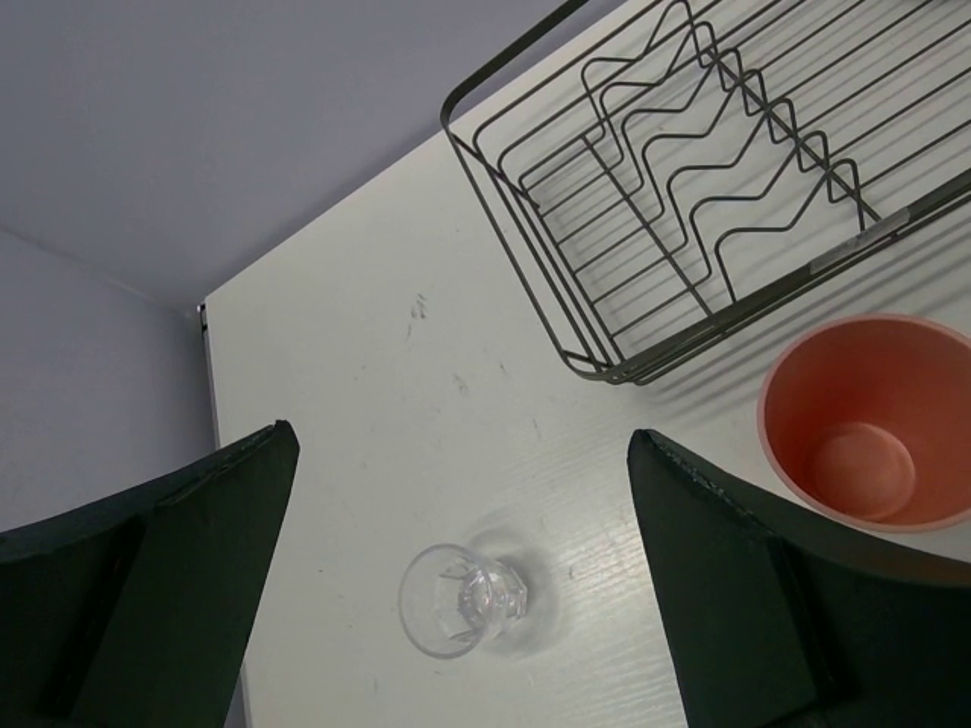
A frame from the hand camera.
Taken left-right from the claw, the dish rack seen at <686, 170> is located 15.3 centimetres right.
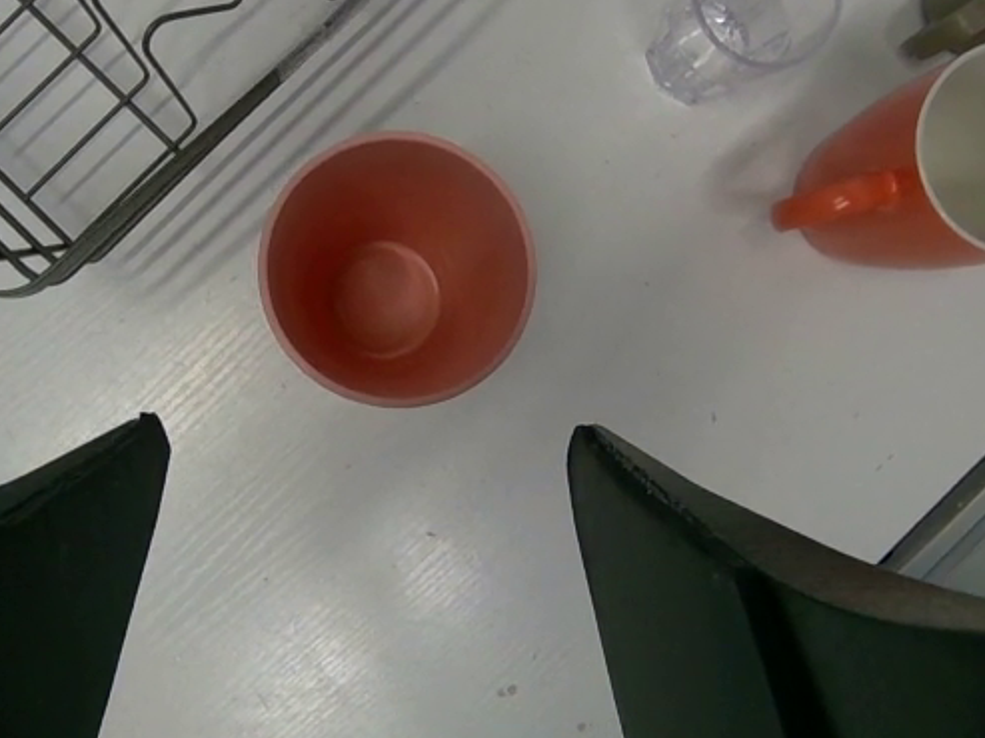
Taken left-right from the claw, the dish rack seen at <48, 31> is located 15.9 centimetres left.
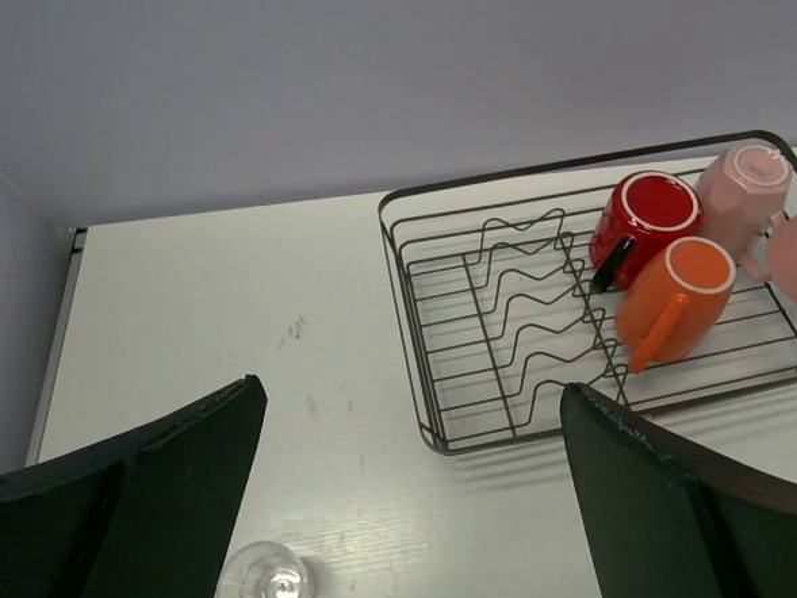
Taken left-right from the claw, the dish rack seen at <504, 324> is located 7.7 centimetres right.
